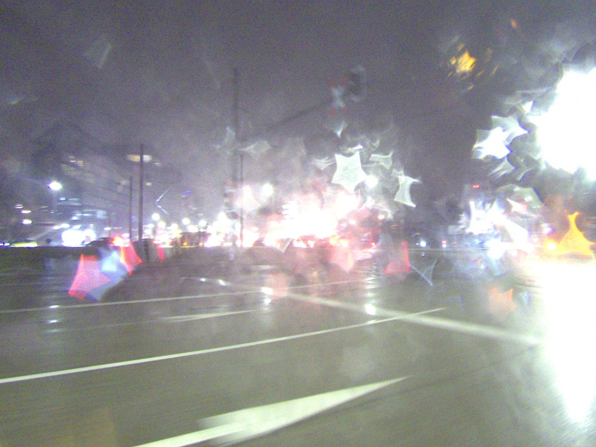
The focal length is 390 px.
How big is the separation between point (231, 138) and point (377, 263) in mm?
8554

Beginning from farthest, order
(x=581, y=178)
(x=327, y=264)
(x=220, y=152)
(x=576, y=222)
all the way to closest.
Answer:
(x=576, y=222) → (x=581, y=178) → (x=220, y=152) → (x=327, y=264)

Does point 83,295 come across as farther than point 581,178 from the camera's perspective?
No

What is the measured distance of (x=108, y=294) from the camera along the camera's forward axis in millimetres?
8889

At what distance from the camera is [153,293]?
9049 millimetres

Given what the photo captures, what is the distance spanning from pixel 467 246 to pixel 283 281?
3931 cm

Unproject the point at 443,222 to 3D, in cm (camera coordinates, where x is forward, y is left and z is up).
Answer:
(4575, -1743, 7)

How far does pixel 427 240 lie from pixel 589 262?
62.8 feet

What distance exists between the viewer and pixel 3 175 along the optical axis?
62724 mm

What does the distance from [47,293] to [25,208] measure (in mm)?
66635

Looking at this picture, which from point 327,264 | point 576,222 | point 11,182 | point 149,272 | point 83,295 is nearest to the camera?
point 83,295

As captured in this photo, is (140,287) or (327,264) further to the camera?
(327,264)

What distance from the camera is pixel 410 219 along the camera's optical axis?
51398 millimetres

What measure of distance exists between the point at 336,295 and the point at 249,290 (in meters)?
2.16

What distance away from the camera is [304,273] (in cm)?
1334

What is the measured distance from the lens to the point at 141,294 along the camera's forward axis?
8.95 meters

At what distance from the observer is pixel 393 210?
5209 cm

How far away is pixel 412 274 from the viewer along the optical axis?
43.5 feet

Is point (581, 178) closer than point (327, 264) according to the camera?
No

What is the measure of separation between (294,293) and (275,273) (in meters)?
3.98

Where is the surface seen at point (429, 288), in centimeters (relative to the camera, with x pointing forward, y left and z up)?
(989, -341, -161)

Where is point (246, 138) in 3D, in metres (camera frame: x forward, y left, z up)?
(17.45, 2.31, 3.64)

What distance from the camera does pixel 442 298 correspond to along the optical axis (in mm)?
8443
